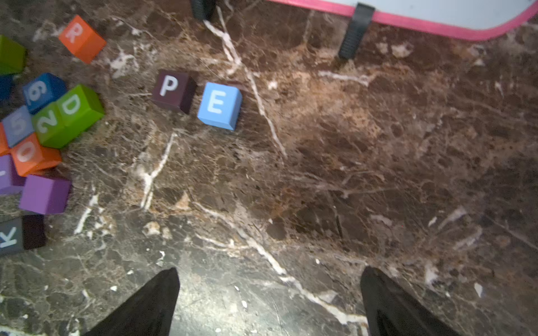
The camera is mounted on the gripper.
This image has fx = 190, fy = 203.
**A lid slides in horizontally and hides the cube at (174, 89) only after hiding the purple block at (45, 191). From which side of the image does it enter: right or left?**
Left.

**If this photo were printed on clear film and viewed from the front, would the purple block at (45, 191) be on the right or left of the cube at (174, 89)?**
Left.

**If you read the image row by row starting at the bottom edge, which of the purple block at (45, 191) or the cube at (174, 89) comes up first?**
The purple block.

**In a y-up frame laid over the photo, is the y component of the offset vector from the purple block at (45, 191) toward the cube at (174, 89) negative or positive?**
Positive.

